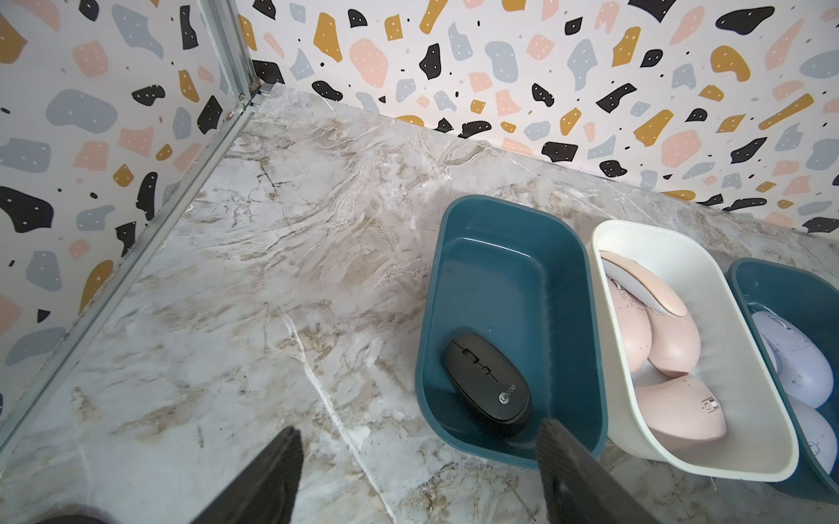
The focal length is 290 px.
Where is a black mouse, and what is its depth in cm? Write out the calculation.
Location: (485, 375)
Endpoints: (466, 399), (513, 365)
Apparent size = √((513 - 466)² + (399 - 365)²) = 58 px
Physical size ≈ 5.6 cm
Depth = focal length · physical size / apparent size = 290 · 5.6 / 58 = 28.0 cm
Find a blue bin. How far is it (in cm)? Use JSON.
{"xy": [511, 277], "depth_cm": 36.2}
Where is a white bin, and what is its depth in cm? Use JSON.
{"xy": [756, 453], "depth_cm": 27.0}
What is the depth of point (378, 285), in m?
0.332
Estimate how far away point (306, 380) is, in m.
0.276
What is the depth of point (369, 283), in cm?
33.2
